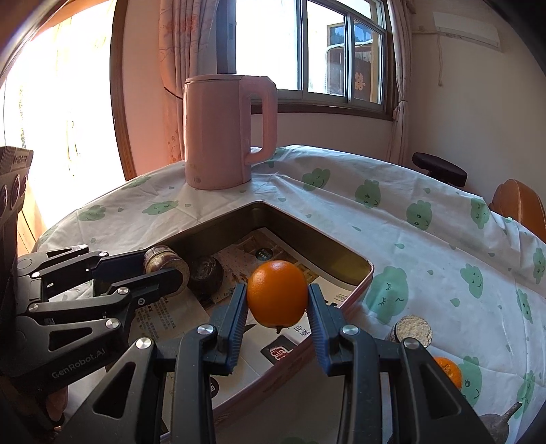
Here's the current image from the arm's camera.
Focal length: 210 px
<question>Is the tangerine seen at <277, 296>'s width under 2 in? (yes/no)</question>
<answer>Yes</answer>
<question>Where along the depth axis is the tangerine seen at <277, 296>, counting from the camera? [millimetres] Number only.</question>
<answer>103</answer>
